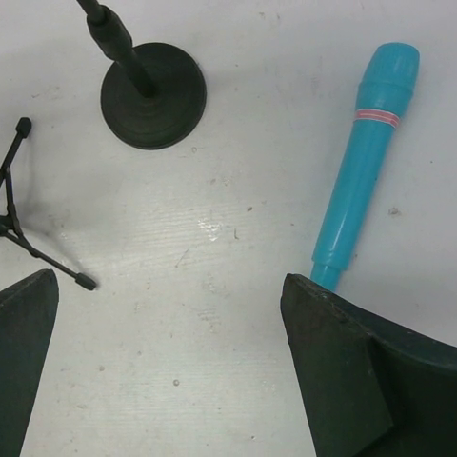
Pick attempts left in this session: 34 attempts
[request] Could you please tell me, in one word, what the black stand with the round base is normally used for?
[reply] Support
[request] Is it a move to the right to line the TCP up with the blue microphone at pixel (364, 157)? Reply YES or NO.
[reply] YES
[request] Tell the distance of the fingers tips to the small tripod at pixel (0, 224). Give it in centimetres.
[reply] 29.9 cm
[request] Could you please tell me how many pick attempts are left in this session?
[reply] There are 34 pick attempts left in this session.
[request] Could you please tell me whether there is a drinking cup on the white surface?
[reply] No, there is no drinking cup on the white surface.
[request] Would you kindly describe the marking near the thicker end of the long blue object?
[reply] It has a pink band with lighter stripes around it.
